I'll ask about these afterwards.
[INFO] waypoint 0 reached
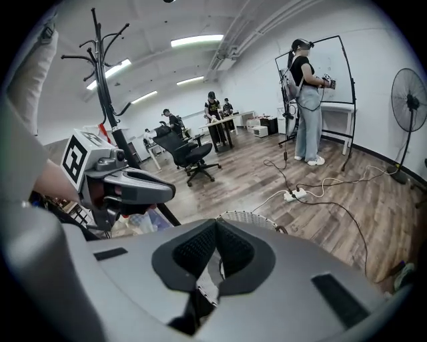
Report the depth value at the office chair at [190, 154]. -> 1.45 meters
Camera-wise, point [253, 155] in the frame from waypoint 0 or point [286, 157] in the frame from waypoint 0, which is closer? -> point [286, 157] in the frame from waypoint 0
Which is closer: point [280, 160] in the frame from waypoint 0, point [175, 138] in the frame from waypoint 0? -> point [280, 160] in the frame from waypoint 0
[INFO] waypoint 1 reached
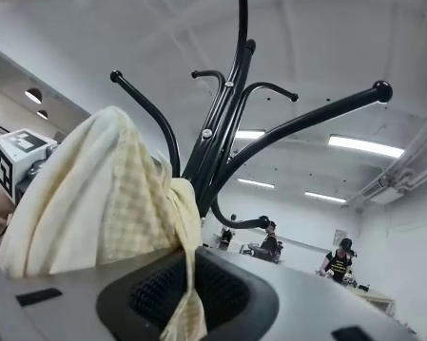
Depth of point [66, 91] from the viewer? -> 1.65 meters
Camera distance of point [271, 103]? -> 2.59 meters
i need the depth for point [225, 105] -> 0.23 meters
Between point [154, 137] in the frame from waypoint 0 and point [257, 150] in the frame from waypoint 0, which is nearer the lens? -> point [154, 137] in the frame from waypoint 0
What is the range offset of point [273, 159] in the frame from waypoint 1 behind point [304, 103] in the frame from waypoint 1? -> 1.73 meters
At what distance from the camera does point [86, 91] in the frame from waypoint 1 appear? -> 1.97 meters
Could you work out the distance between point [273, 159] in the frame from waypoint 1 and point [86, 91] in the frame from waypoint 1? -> 4.74 meters
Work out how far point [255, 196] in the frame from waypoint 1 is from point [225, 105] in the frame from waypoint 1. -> 5.55 meters
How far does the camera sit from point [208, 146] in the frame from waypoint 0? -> 1.58 meters
